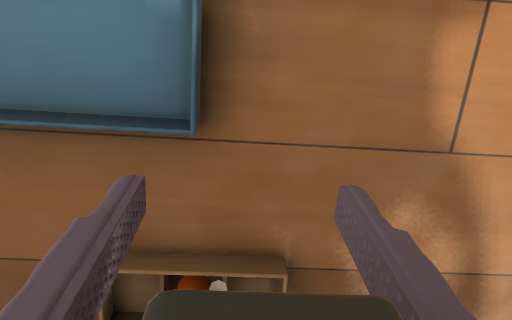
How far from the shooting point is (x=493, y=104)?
23.9 cm

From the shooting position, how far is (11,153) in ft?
0.773

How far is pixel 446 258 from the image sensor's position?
276 mm

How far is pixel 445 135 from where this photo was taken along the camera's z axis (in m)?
0.244

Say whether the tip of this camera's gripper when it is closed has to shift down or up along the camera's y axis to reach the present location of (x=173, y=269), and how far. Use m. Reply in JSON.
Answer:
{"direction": "down", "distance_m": 0.052}

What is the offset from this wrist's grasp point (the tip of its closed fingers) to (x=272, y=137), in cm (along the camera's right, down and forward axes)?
(1.6, -3.0, 7.2)

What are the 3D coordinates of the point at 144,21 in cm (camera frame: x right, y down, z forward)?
(-6.0, -7.4, 21.0)

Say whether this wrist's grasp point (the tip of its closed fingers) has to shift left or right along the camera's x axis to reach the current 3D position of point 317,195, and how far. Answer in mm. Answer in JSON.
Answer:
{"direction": "right", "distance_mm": 46}

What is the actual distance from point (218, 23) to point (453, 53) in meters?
0.136

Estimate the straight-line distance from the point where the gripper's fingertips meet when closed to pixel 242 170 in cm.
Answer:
7.9

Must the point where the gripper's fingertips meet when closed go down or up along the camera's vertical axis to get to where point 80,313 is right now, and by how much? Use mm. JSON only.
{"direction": "down", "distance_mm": 20}

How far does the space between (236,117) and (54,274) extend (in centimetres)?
15.2

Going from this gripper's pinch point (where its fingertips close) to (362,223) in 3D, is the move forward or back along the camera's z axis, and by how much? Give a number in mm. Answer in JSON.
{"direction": "back", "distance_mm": 31}

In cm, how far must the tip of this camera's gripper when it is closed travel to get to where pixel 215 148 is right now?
7.9

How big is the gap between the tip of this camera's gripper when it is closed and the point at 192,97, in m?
0.066

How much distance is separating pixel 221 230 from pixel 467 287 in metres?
0.185

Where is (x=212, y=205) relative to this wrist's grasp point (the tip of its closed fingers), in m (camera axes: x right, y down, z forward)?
(-0.022, 0.013, 0.086)

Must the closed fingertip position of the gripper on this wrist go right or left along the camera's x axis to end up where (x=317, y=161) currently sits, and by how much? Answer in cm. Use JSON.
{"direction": "right", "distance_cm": 4.4}

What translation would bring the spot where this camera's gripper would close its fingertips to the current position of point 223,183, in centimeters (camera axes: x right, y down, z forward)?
(-1.5, -0.1, 8.1)

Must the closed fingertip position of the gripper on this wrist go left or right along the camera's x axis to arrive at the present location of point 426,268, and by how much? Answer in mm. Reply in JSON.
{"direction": "right", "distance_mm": 54}
